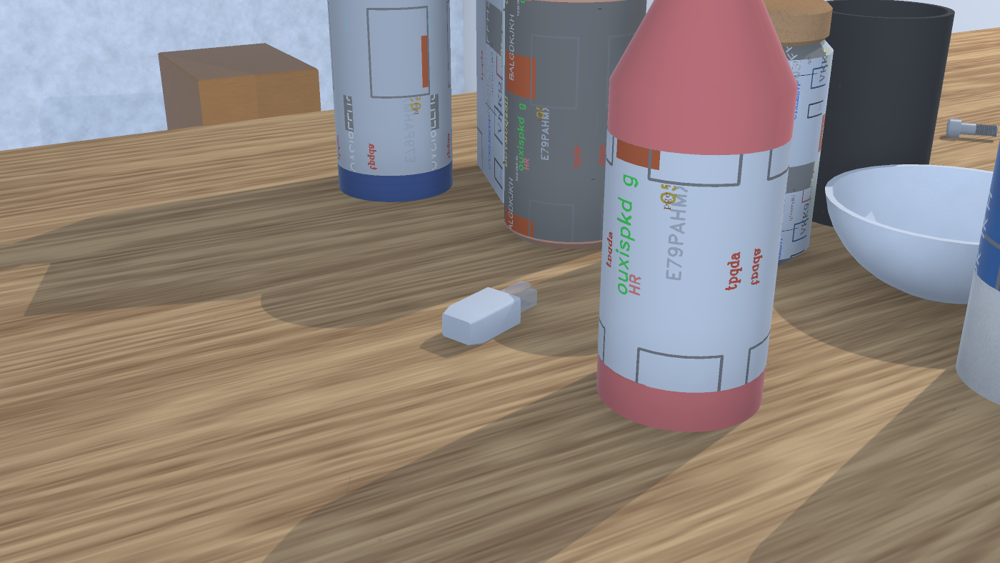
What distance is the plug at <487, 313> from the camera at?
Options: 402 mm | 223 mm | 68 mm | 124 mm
402 mm
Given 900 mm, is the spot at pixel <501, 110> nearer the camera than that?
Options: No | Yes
Yes
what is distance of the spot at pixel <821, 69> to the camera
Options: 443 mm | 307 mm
443 mm
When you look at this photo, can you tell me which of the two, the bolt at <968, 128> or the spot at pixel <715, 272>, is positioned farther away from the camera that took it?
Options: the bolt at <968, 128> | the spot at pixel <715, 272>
the bolt at <968, 128>
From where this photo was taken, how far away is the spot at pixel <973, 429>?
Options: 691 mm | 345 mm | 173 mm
345 mm
